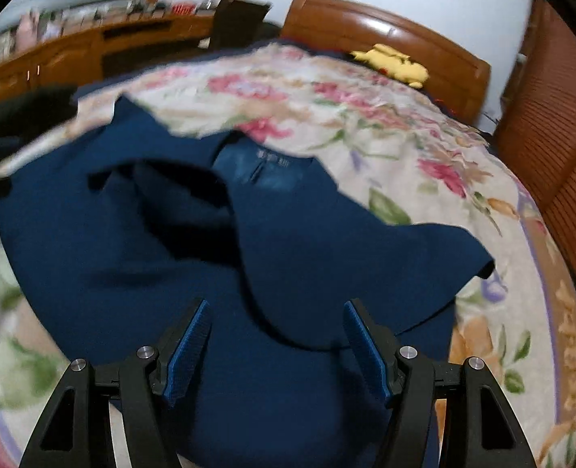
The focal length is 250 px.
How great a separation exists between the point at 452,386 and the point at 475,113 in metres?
1.84

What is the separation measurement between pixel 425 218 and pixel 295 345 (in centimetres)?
30.7

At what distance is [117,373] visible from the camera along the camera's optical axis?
0.194 feet

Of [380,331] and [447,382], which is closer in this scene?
[447,382]

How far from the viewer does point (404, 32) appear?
1.17 m

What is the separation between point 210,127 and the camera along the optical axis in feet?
1.30

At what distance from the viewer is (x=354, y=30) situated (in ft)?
4.23

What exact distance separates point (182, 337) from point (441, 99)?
5.977 ft

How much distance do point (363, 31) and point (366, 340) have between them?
74.51 inches

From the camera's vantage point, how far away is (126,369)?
2.29 inches

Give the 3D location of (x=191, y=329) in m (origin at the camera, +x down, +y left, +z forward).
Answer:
(0.036, 0.036, 0.087)

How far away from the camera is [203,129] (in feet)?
1.27

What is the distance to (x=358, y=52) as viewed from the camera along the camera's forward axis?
1338 millimetres

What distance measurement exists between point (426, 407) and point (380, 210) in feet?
1.00

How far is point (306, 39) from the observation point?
4.703ft

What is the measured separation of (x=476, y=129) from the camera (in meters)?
1.26

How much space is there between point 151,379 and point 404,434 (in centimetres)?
7.2

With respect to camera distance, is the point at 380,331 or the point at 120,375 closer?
the point at 120,375

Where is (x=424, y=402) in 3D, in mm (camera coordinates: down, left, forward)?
(45, -37, 51)

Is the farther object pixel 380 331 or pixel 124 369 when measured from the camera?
pixel 380 331

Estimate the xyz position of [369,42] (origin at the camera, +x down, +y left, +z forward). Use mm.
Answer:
(-1270, -557, 1292)
